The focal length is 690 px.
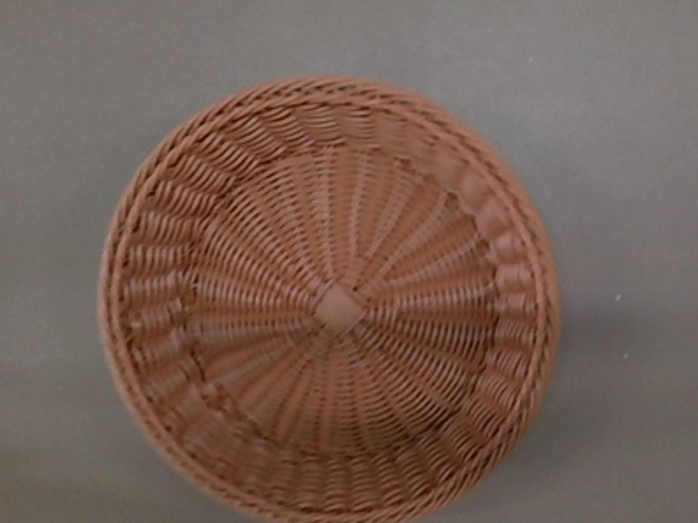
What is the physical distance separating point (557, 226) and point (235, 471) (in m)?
0.280

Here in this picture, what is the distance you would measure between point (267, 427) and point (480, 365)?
161 millimetres

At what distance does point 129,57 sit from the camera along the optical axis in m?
0.498

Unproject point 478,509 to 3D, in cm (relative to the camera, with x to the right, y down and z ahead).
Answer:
(9.7, 18.8, 49.3)

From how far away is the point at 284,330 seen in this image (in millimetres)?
490

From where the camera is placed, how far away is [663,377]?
1.522 feet

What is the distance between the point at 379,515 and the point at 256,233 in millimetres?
210

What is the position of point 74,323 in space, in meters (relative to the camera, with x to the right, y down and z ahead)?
(-0.197, 0.046, 0.524)

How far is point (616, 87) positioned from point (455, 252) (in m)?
0.154

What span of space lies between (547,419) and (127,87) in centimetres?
37.4

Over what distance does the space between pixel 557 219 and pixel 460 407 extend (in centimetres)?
14.8

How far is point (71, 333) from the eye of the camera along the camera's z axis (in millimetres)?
525

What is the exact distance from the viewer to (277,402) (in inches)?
19.47

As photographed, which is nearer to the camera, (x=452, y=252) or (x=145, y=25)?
(x=452, y=252)

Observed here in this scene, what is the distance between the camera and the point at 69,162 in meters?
0.512

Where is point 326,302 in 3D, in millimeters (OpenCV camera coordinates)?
(-14, 29, 483)

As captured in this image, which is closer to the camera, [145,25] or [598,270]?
[598,270]

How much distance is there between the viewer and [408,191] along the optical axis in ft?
1.529

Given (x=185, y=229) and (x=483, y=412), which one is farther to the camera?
(x=185, y=229)

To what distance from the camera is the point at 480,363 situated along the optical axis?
469mm

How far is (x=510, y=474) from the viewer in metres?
0.487
